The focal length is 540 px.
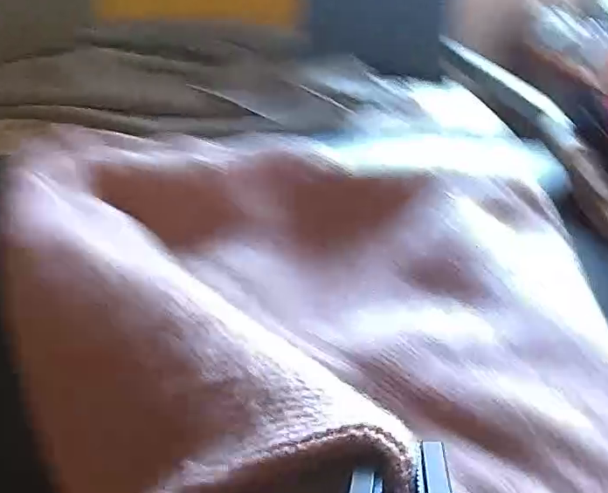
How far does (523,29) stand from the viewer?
4.360 ft

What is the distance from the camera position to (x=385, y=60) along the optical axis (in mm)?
1001

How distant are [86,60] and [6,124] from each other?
15.6 cm

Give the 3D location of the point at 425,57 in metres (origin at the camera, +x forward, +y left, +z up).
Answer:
(1.024, -0.232, 0.386)

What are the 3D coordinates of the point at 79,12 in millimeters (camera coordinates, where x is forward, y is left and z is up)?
(809, 397, 402)

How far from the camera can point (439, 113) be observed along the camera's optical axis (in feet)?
2.768

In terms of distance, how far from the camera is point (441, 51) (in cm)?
103.1

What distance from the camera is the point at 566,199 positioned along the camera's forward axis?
49.8cm

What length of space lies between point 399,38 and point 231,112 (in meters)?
0.447

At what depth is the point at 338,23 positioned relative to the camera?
95.2 centimetres

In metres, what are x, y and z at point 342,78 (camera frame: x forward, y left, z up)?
(0.845, -0.056, 0.273)

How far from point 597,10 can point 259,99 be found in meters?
1.200

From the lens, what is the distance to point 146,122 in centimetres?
69.7

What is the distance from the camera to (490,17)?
1294mm

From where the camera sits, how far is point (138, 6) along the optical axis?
32.99 inches
